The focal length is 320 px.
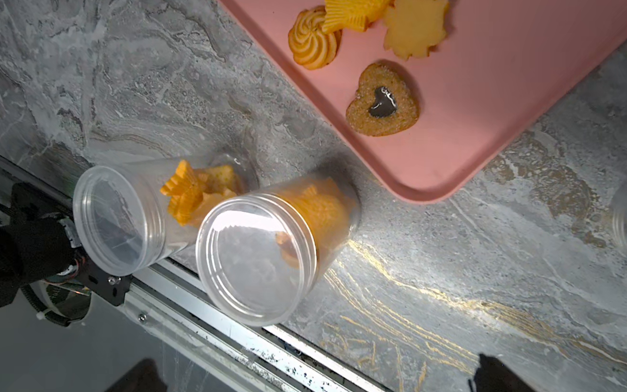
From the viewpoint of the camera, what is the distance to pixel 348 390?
29.0 centimetres

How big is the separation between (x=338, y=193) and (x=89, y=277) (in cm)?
33.0

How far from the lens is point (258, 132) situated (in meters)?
0.290

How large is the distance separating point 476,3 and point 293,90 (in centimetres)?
14.4

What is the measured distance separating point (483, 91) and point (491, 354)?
0.183m

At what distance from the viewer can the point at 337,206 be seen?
0.723 ft

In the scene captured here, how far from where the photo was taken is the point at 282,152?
0.284 m

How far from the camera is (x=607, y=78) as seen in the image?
0.194 meters

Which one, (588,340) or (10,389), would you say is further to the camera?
(10,389)

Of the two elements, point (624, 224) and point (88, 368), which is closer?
point (624, 224)

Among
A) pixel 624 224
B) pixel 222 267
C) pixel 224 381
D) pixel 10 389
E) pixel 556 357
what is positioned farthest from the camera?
pixel 10 389

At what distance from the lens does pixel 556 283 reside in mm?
220

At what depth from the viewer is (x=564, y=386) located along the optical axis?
22.7 cm

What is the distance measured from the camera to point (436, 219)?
244 millimetres

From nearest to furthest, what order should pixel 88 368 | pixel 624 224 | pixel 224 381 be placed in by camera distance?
pixel 624 224 < pixel 224 381 < pixel 88 368

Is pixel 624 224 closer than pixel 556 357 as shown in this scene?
Yes

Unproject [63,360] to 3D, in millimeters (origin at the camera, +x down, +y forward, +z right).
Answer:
(205, 440, -334)

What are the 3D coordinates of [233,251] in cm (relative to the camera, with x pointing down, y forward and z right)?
(2.7, 16.9, -4.2)

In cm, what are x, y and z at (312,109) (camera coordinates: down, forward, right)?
(-6.8, 26.9, -0.1)

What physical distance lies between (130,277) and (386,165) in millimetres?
312

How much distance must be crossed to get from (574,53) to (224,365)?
382 mm

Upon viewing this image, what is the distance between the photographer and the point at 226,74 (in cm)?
29.3

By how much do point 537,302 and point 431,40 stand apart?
7.37 inches
